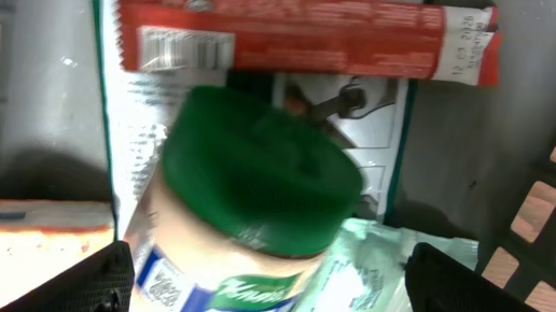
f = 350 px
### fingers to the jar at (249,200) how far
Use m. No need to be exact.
About 0.02 meters.

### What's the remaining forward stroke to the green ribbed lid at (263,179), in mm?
About 8 millimeters.

